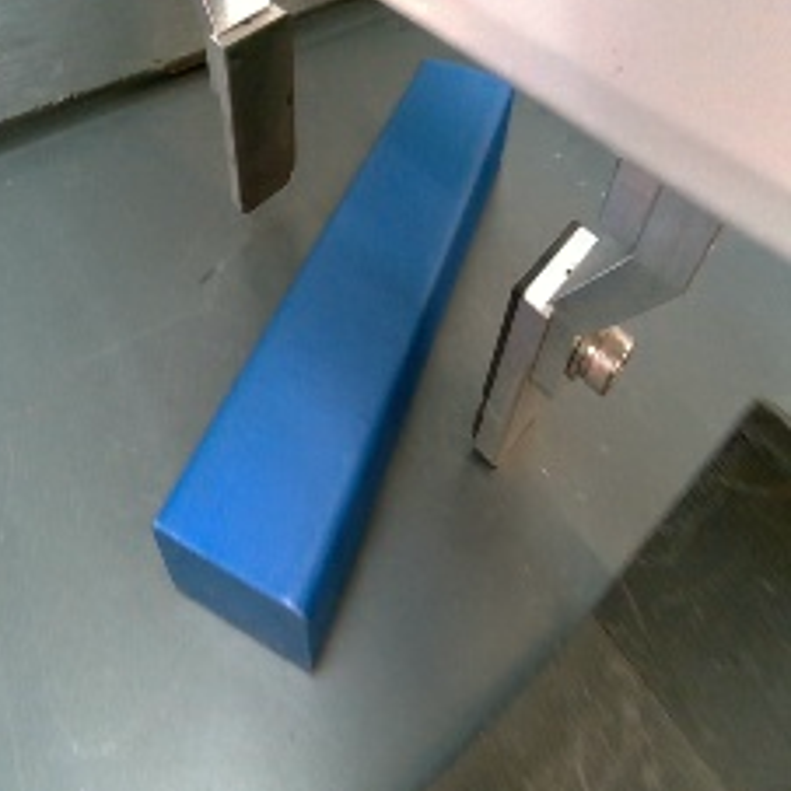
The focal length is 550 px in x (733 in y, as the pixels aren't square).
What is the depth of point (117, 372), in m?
0.145
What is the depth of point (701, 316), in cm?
15.2
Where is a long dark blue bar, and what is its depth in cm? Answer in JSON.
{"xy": [264, 523], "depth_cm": 9.9}
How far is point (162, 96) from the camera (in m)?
0.216
